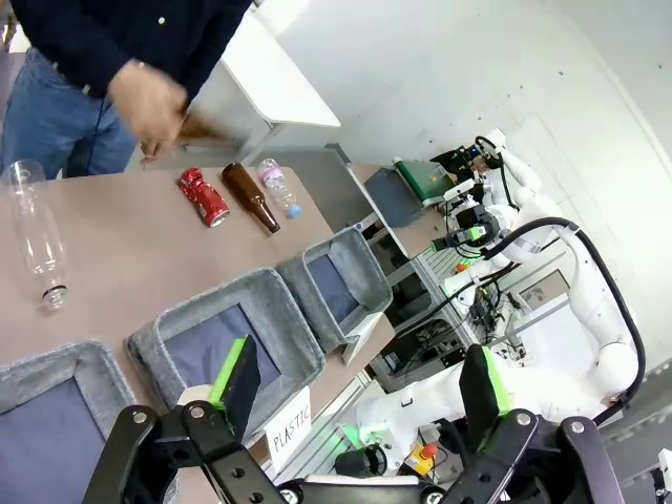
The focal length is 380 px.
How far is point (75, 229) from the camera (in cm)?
53.4
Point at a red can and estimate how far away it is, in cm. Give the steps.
Pixel: (211, 205)
Endpoints: (193, 203), (214, 189)
Apparent size = sqrt((214 - 193)**2 + (203 - 189)**2) = 25 px
Real size ~ 5.3 cm
Depth = focal length * real size / apparent size = 380 * 5.3 / 25 = 80.6 cm
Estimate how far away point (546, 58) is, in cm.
245.3
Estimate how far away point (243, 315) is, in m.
0.710
